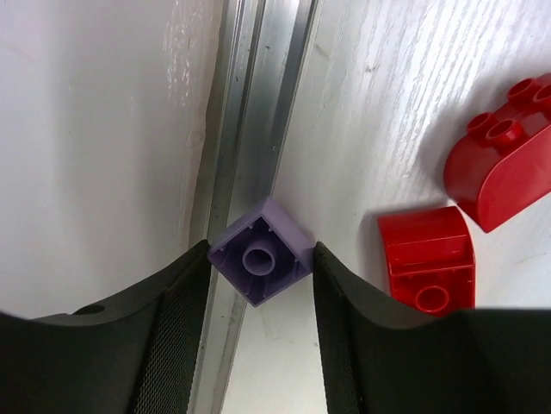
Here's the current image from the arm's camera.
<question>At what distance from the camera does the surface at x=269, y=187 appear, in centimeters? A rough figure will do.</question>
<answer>14</answer>
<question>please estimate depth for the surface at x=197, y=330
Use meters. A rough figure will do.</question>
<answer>0.12</answer>
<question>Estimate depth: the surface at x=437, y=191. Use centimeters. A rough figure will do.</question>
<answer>14</answer>
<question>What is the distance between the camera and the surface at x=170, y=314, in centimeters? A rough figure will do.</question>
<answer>9</answer>
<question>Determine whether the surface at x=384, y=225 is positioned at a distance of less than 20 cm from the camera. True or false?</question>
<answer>true</answer>
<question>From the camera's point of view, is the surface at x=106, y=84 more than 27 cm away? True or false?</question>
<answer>false</answer>
